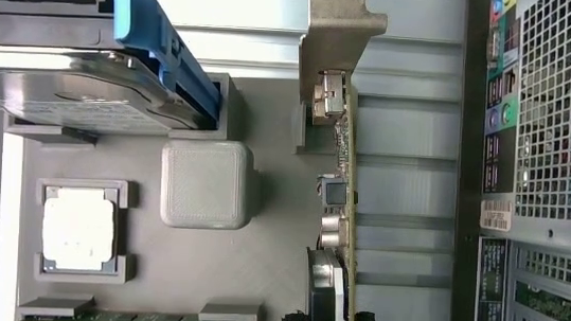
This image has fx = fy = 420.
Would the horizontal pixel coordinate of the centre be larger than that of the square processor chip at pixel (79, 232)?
yes
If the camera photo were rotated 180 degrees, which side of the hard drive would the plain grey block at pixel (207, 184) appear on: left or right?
left
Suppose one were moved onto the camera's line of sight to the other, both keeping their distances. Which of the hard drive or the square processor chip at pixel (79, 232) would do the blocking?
the hard drive
